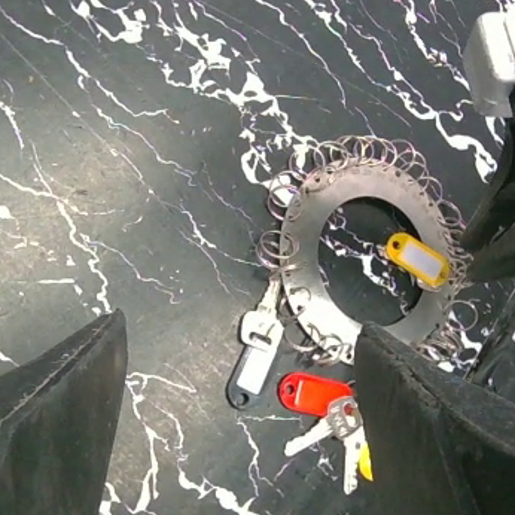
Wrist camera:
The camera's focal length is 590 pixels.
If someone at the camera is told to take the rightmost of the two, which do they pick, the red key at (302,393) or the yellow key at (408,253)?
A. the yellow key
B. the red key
A.
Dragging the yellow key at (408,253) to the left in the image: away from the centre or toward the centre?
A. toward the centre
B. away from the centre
A.
